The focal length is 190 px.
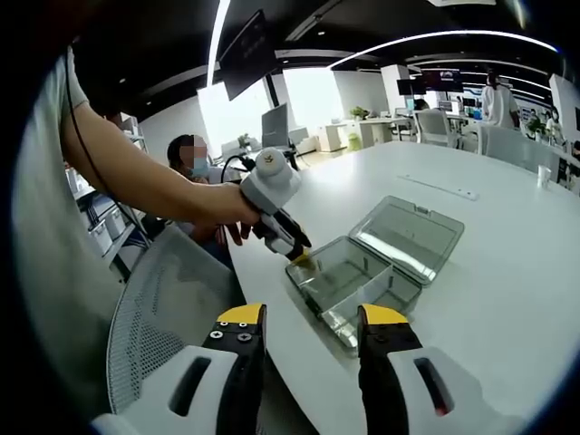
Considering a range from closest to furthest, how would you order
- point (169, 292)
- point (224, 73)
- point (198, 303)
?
point (169, 292) → point (198, 303) → point (224, 73)

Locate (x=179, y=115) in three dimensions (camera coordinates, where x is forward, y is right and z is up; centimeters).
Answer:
(299.0, -270.8, 227.6)

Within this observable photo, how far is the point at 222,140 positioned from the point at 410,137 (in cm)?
419.0

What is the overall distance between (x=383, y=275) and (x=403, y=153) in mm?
871

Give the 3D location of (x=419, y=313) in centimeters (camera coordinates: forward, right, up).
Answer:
(20.2, 15.2, -12.3)

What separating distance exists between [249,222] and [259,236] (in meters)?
0.04

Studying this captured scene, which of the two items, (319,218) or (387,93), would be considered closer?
(319,218)

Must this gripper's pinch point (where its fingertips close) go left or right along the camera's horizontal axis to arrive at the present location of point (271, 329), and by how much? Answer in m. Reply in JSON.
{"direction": "left", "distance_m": 0.060}

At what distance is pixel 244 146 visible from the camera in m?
2.64

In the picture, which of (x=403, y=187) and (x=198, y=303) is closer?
(x=198, y=303)

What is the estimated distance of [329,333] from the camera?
0.22 m

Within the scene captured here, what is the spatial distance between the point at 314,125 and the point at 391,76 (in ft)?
9.82

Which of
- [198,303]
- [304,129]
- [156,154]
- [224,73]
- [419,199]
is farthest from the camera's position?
[156,154]

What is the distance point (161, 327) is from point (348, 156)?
1.06 metres

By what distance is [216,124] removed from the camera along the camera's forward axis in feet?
11.20

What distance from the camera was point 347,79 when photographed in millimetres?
4335

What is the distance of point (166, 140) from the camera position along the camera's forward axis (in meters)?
3.02

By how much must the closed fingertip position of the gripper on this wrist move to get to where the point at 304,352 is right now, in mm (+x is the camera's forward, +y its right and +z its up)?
(72, -12, -111)

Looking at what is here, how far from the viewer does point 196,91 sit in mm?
2929

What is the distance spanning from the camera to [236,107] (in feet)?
11.32

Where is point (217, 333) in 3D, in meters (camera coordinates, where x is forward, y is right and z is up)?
(0.063, -0.036, -0.047)

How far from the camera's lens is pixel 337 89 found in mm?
4352

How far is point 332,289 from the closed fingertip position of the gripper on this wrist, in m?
0.16

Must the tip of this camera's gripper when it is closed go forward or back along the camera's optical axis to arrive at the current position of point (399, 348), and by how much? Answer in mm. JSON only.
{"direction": "back", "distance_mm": 69}

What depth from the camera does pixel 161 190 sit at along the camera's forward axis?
191 millimetres

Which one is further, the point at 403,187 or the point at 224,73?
the point at 224,73

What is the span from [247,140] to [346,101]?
11.442ft
